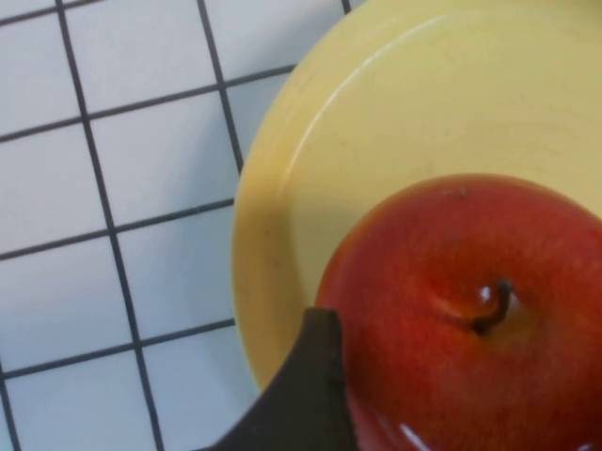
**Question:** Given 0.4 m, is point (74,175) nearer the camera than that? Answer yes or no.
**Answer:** Yes.

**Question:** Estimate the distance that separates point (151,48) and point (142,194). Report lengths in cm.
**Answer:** 5 cm.

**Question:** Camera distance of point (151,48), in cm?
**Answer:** 20 cm.

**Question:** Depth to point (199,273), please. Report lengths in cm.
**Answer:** 20 cm.

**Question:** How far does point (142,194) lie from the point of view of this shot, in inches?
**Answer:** 8 in.

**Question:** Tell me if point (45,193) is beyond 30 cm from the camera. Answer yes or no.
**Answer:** No.

